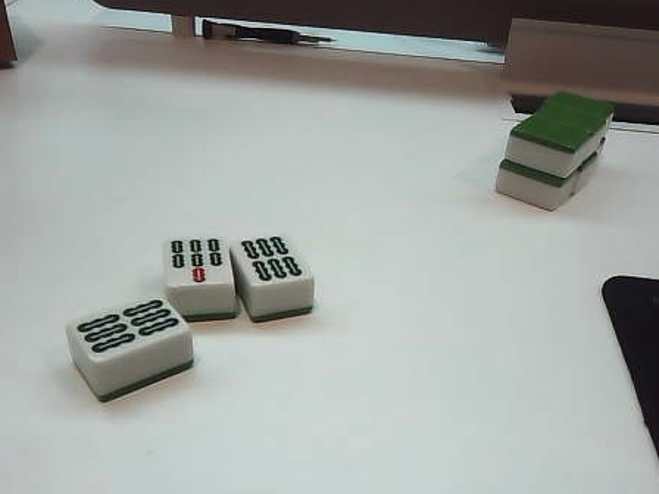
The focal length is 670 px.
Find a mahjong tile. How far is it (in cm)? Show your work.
Position in the image: (128, 347)
Endpoints: (75, 365), (187, 324)
Size in the image = sqrt((187 - 75)^2 + (365 - 324)^2) = 119 px
Real size: about 4.8 cm
Distance from the camera = focal length * real size / size in the image = 670 * 4.8 / 119 = 27.0 cm
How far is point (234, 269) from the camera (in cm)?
33.5
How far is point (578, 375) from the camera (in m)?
0.312
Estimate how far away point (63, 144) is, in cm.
47.0
